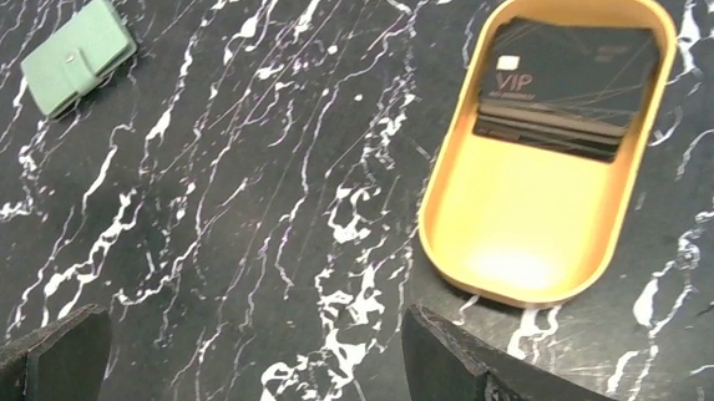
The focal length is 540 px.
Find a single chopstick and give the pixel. No single chopstick visible
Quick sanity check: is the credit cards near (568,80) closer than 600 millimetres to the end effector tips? Yes
